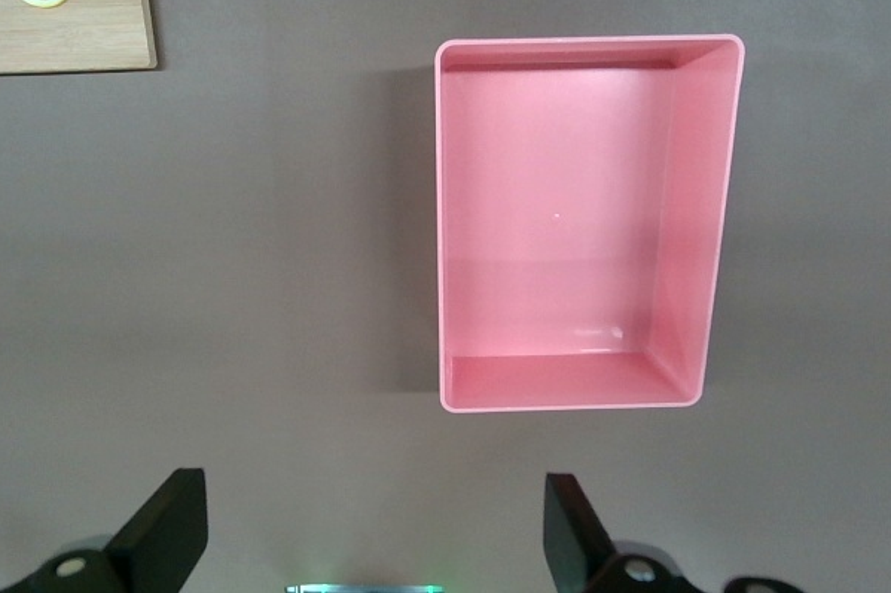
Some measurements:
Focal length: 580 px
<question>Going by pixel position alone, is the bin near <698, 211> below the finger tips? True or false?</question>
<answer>False.</answer>
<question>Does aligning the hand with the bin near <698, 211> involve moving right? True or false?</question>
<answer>true</answer>
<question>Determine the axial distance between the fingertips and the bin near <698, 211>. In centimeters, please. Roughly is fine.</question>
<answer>Close to 36 centimeters.</answer>
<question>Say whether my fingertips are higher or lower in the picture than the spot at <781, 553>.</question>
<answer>In the picture, the fingertips appear higher than the spot at <781, 553>.</answer>
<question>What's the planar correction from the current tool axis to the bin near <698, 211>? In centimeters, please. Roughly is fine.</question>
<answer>Move the gripper 26 centimeters to the right and 7 centimeters up.</answer>
